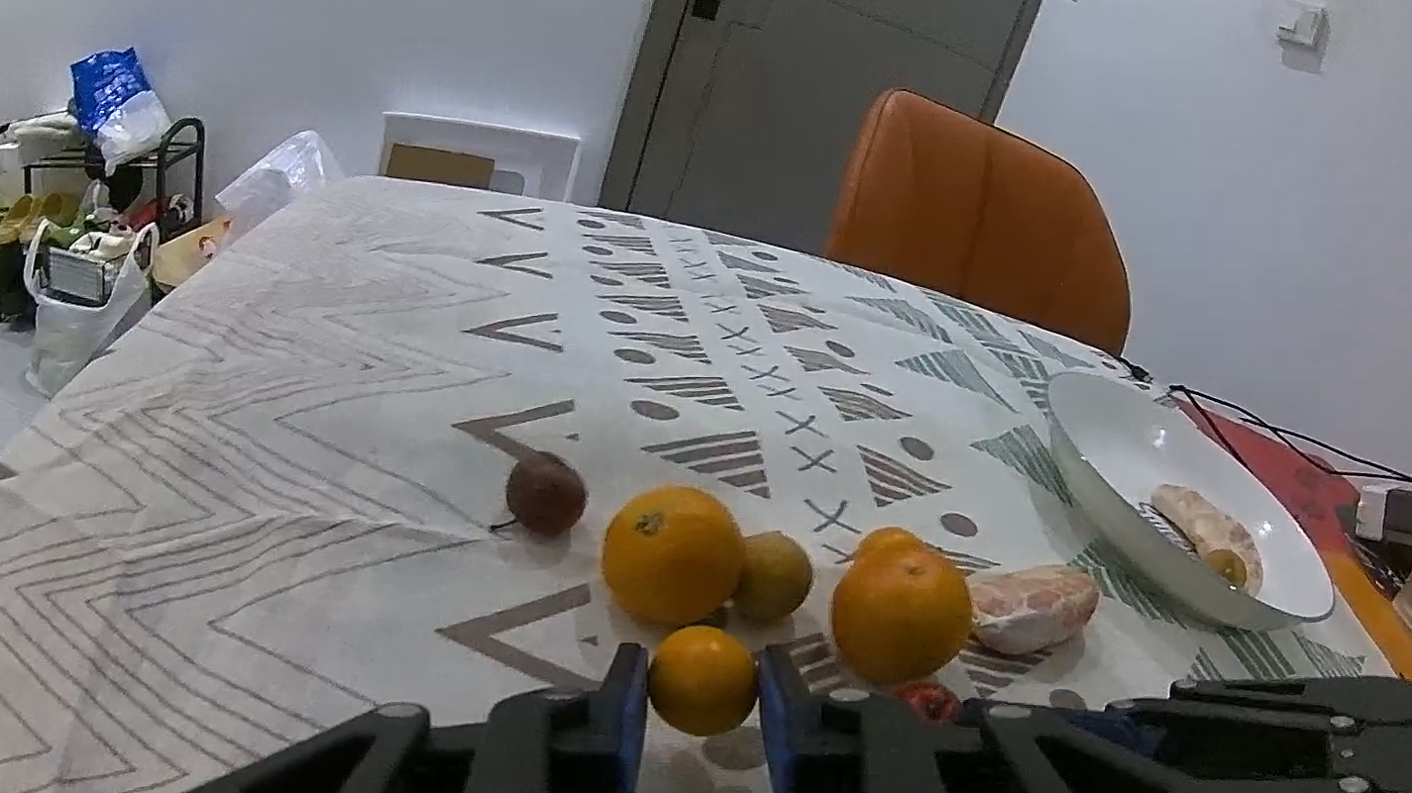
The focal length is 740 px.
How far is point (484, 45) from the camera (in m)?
1.340
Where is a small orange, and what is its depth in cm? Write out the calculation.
Position in the image: (703, 672)
Endpoints: (702, 627), (702, 736)
Apparent size = 736 − 627 = 109 px
Physical size ≈ 2.3 cm
Depth = focal length × physical size ÷ apparent size = 740 × 2.3 ÷ 109 = 15.6 cm
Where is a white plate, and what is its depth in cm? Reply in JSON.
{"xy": [1121, 445], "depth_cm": 38.9}
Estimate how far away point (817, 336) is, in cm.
40.0
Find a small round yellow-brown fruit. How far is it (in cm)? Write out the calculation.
Position in the image: (779, 574)
Endpoints: (766, 622), (784, 534)
Apparent size = √((784 − 766)² + (622 − 534)²) = 90 px
Physical size ≈ 2.6 cm
Depth = focal length × physical size ÷ apparent size = 740 × 2.6 ÷ 90 = 21.4 cm
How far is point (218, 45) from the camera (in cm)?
116.8
